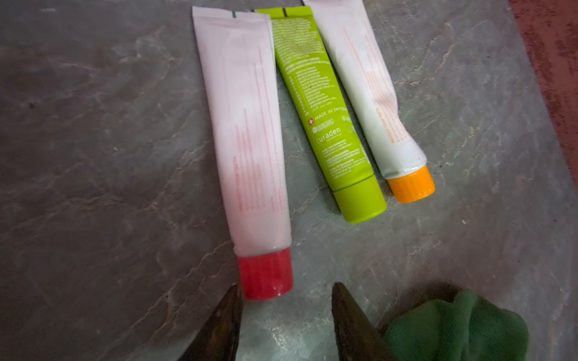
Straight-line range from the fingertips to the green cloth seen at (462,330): 139 millimeters.
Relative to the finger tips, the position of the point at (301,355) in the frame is lower.
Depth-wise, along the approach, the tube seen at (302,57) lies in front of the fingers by 95 millimeters.
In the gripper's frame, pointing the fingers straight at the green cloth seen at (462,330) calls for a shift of 122 millimeters to the right and 64 millimeters down.
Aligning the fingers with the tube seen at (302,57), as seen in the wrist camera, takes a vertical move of 95 millimeters up.
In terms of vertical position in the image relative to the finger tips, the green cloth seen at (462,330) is further down.
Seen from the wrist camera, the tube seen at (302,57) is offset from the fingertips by 10 millimeters to the right.
